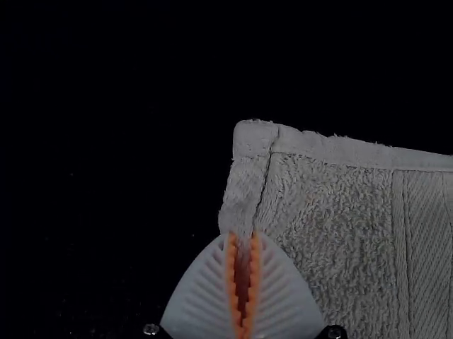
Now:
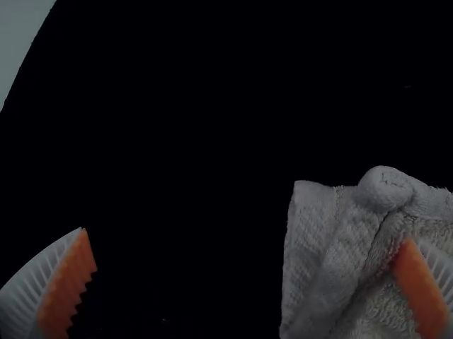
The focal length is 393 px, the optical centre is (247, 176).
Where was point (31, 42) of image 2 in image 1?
out of view
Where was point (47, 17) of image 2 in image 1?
out of view
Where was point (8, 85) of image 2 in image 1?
out of view
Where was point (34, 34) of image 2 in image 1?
out of view
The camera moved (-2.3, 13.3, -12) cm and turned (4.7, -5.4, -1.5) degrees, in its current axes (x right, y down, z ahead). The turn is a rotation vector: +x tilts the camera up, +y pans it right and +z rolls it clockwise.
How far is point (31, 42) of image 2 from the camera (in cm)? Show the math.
Match in image 1: out of view, so can't triangulate
Depth by eye: about 32.2 cm
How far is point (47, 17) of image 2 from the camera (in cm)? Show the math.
Match in image 1: out of view, so can't triangulate
Depth by eye: about 33.9 cm
